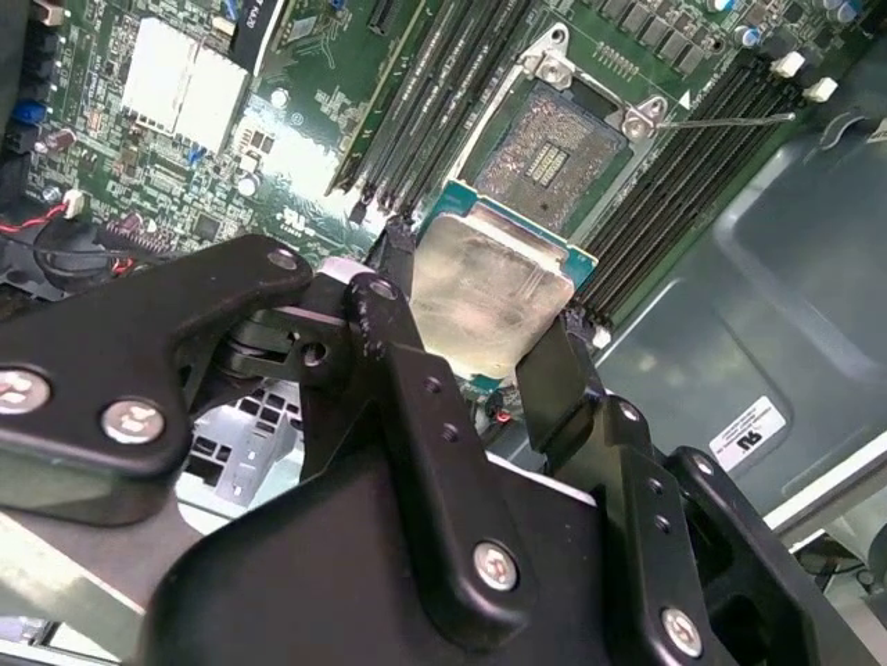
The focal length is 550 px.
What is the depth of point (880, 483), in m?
0.166
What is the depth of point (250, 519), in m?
0.062
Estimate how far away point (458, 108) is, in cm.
24.7
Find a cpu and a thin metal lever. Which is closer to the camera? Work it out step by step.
Cpu: pixel (488, 285), depth ≈ 14.2 cm
Thin metal lever: pixel (724, 121), depth ≈ 24.6 cm
Compare the depths: 14.2 < 24.6
Closer: cpu
